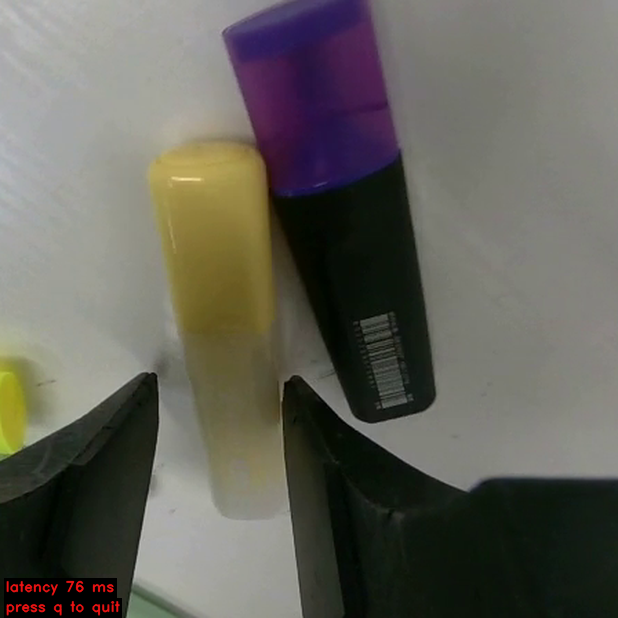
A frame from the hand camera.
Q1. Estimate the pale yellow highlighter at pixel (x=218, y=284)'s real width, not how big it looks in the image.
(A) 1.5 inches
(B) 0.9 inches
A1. (B)

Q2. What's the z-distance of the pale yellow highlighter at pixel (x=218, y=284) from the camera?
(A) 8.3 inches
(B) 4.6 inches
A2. (B)

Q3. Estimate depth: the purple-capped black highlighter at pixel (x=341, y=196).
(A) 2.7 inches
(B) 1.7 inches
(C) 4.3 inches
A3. (C)

